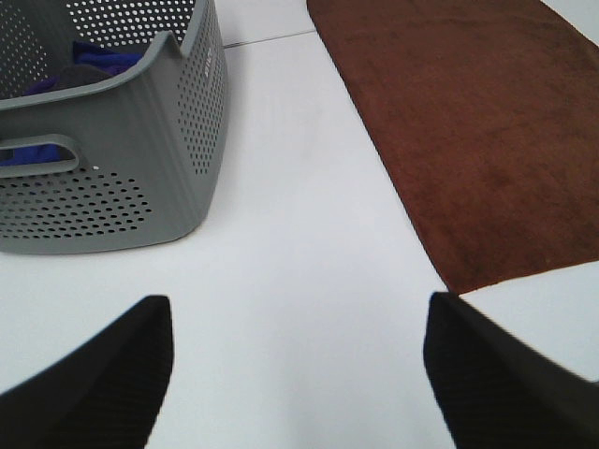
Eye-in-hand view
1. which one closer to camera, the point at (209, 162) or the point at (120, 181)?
the point at (120, 181)
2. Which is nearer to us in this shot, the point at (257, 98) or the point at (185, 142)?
the point at (185, 142)
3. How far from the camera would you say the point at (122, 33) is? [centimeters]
about 64.2 cm
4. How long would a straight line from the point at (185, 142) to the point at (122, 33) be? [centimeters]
about 32.6 cm
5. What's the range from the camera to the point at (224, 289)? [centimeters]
about 42.4 cm
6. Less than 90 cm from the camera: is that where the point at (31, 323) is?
yes
